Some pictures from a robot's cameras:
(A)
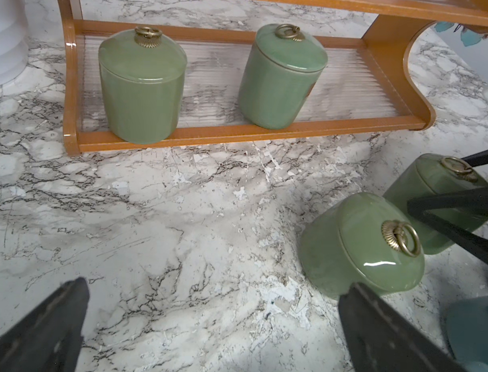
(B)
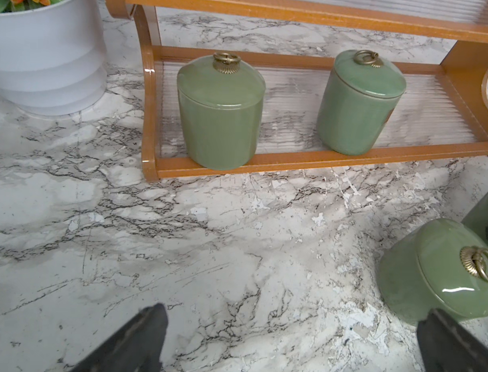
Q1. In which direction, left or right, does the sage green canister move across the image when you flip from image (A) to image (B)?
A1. right

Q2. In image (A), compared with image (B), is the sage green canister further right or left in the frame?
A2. left

